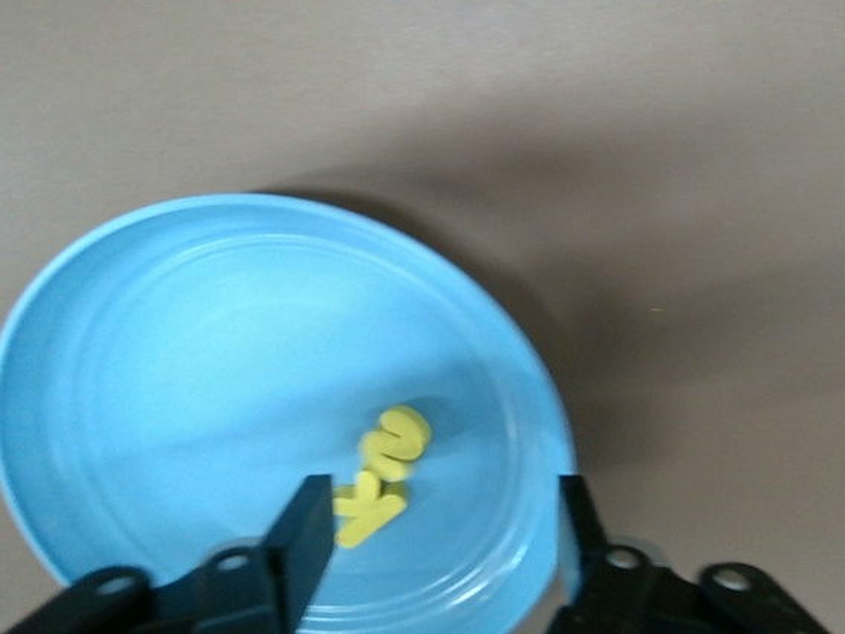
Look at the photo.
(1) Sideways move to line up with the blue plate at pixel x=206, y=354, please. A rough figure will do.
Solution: left: 9 cm
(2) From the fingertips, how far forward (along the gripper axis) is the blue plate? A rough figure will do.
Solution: 4 cm
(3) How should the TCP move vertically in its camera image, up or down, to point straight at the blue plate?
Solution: up
